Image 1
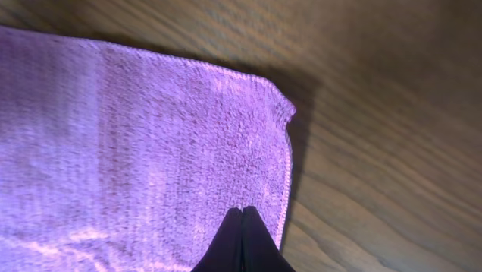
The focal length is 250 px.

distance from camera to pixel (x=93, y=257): 0.189 metres
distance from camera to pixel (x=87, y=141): 0.166 metres
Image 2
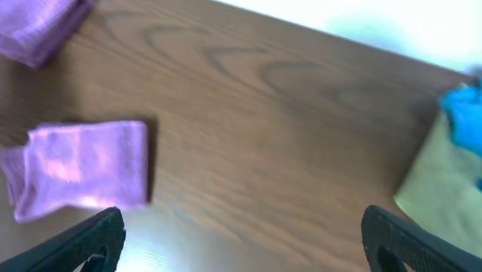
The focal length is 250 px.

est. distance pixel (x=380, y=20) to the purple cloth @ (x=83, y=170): 0.465 metres
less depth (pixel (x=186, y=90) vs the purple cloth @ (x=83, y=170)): the purple cloth @ (x=83, y=170)
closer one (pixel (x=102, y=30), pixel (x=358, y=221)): pixel (x=358, y=221)
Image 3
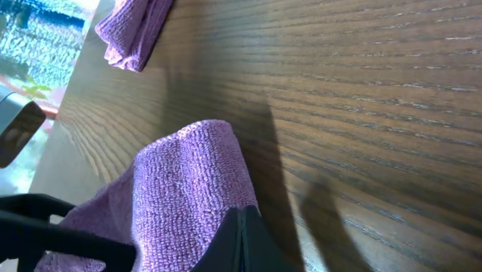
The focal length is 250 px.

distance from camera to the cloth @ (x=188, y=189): 0.118 metres
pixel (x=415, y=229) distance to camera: 0.082 metres
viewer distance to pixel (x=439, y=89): 0.087 metres
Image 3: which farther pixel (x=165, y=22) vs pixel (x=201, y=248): pixel (x=165, y=22)
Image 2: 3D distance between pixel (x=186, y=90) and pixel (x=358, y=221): 0.308 metres
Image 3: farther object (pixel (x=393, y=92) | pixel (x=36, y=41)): pixel (x=36, y=41)
